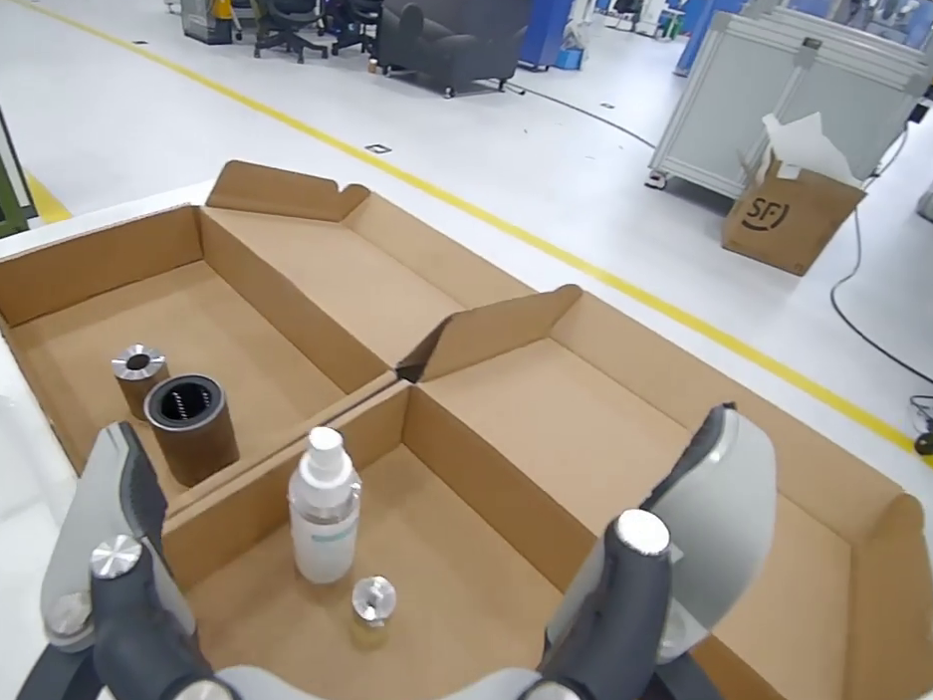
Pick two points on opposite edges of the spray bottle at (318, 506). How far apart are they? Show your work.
True span ≈ 3.7 cm
Endpoints: (289, 506), (359, 506)
Apparent span = 359 − 289 = 70 px
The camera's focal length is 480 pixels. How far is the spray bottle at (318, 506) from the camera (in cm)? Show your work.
Depth = focal length × true span ÷ apparent span = 480 × 3.7 ÷ 70 = 25.4 cm
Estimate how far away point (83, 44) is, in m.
3.394
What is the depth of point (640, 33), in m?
5.683
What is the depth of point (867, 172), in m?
1.753
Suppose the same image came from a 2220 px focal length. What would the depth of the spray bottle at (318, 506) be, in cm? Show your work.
Depth = focal length × true span ÷ apparent span = 2220 × 3.7 ÷ 70 = 117.3 cm
